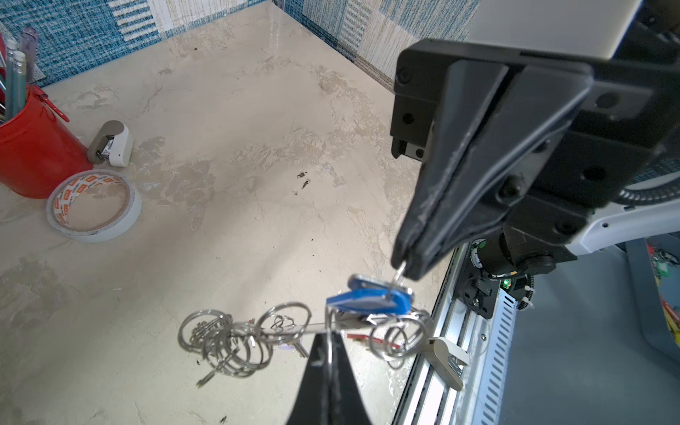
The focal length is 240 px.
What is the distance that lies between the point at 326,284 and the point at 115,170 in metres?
0.36

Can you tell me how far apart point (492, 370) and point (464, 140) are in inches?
17.76

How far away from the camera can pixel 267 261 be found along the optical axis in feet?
1.18

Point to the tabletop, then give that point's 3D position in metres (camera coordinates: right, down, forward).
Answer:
(258,165), at (-0.122, -0.065, 0.425)

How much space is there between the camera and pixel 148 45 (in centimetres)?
50.7

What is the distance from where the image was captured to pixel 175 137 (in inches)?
16.03

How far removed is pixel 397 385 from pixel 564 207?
0.33 metres

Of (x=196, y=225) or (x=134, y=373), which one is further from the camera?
(x=196, y=225)

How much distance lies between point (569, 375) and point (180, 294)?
63.3 centimetres

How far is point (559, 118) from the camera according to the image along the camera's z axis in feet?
0.25

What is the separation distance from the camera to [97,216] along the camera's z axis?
0.33 m

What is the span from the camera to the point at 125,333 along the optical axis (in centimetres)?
28.2

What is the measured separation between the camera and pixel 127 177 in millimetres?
358

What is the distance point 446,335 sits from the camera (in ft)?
1.24

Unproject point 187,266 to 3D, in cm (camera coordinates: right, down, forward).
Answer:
(-19.1, 8.0, 32.8)

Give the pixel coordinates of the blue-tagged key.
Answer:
(368,298)

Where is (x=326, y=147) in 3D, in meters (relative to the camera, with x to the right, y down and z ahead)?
(-0.001, -0.110, 0.485)

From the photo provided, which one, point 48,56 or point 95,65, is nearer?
point 48,56

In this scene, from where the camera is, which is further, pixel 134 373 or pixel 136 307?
pixel 136 307
